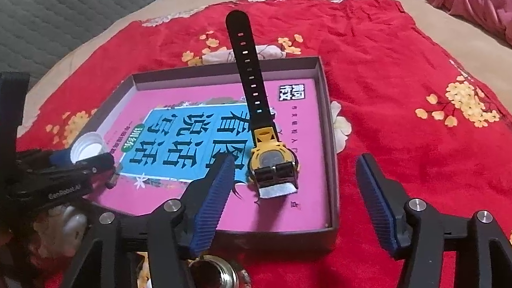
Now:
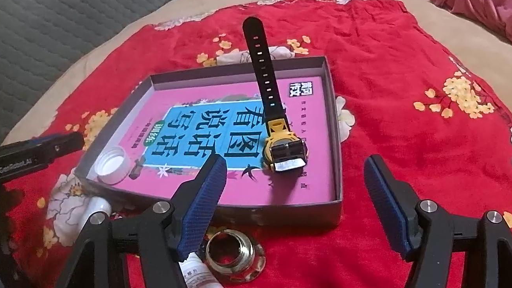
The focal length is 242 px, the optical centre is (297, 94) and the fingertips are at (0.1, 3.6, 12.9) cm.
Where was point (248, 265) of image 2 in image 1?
out of view
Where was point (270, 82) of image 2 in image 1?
[257, 85]
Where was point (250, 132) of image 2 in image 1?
[235, 140]
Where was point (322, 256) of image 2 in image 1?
[315, 285]
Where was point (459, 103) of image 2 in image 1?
[463, 110]
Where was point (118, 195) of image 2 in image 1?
[92, 207]
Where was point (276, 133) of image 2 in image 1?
[263, 143]
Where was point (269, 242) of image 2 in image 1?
[255, 268]
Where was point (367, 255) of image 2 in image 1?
[366, 284]
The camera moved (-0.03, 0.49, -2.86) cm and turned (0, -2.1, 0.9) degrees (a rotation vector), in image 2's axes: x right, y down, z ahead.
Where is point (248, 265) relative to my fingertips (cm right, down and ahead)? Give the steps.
Match in image 1: out of view, so can't triangulate
Depth ≈ 13.5 cm
Right of the camera ≈ -3.4 cm
Down from the camera ≈ 11.9 cm
From the fingertips = (right, down, depth) - fingertips = (-3.4, 11.9, 13.5) - (0.1, 3.6, 12.9) = (-3.5, 8.3, 0.6) cm
If I closed now, would that point be between the fingertips? no
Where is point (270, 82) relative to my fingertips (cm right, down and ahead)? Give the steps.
Match in image 1: (257, 85)
Lens distortion: small
With the camera's turn undone = (257, 85) rotated by (0, 2.1, -0.9) degrees = (266, 86)
Shift in x = 266 - 270 = -4 px, too small to triangulate
Depth ≈ 22.9 cm
Right of the camera = (x - centre x) * depth / focal length = (270 - 297) * 22.9 / 242 = -2.6 cm
Down from the camera = (y - centre y) * depth / focal length = (82 - 94) * 22.9 / 242 = -1.1 cm
From the fingertips = (right, down, depth) - fingertips = (-2.6, -1.1, 22.9) - (0.1, 3.6, 12.9) = (-2.7, -4.7, 10.0) cm
If I closed now, would that point be between the fingertips? no
